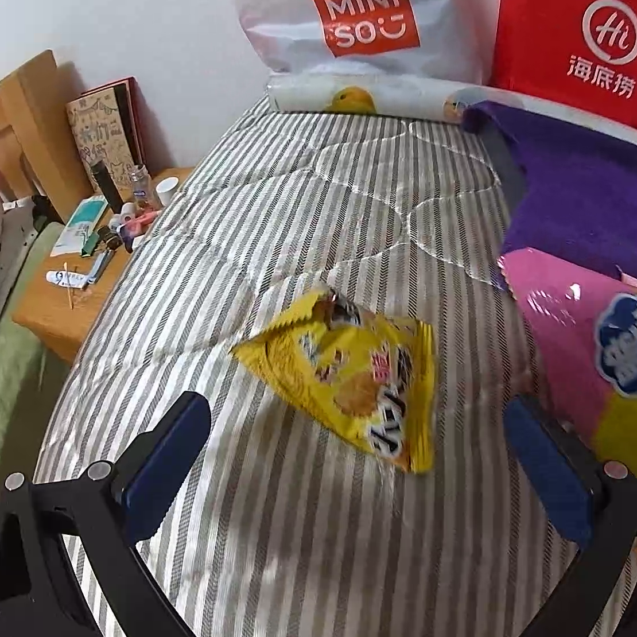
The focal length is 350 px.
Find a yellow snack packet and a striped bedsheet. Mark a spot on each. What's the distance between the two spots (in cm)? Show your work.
Yellow snack packet: at (356, 368), depth: about 10.9 cm
Striped bedsheet: at (289, 533), depth: about 10.5 cm
Offset in the image plane: about 6.8 cm
Depth offset = 10.9 - 10.5 = 0.4 cm
Total distance = sqrt(offset in the image plane^2 + depth offset^2) = sqrt(6.8^2 + 0.4^2) = 6.8 cm
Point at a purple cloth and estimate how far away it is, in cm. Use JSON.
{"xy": [605, 202], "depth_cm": 23.7}
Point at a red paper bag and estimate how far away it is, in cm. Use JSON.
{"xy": [573, 28], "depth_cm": 24.8}
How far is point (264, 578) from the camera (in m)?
0.093
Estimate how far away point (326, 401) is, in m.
0.111
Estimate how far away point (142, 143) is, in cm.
49.9
